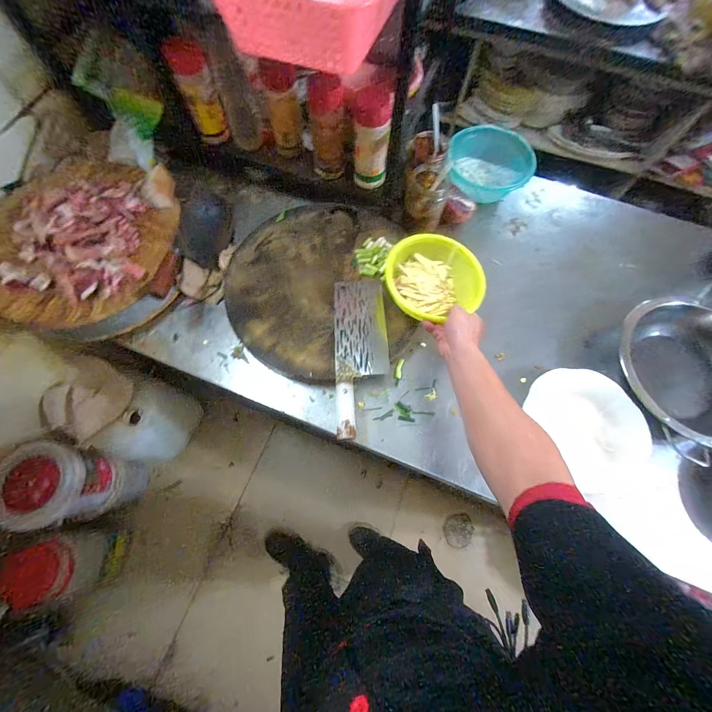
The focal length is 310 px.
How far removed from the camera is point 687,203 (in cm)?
114.9

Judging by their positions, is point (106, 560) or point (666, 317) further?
point (106, 560)

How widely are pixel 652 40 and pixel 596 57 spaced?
140mm

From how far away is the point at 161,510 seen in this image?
117.5 cm

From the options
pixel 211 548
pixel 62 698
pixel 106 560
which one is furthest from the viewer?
pixel 211 548

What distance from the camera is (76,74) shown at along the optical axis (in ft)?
2.18

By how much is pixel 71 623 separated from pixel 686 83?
2493 mm

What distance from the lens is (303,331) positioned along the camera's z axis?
0.61 m

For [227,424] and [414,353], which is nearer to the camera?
[414,353]

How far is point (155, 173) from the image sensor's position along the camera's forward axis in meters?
0.63

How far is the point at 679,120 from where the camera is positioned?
3.455ft

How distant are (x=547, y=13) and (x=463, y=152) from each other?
0.80 m

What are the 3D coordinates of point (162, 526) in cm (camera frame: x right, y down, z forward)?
(-72.3, 64.0, 116.6)

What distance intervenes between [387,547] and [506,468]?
0.48 meters

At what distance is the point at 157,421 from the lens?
43.38 inches

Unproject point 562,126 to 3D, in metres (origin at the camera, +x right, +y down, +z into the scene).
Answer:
(0.833, -0.925, 1.257)

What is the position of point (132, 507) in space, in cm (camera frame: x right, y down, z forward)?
(-80.6, 54.7, 112.2)

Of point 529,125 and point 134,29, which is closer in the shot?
point 134,29

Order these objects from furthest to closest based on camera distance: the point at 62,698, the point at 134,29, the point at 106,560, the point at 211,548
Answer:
the point at 211,548
the point at 106,560
the point at 62,698
the point at 134,29

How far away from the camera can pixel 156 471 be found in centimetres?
118.9

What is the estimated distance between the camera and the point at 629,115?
1117mm

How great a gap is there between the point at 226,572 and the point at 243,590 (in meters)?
0.10

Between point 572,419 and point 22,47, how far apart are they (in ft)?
4.42
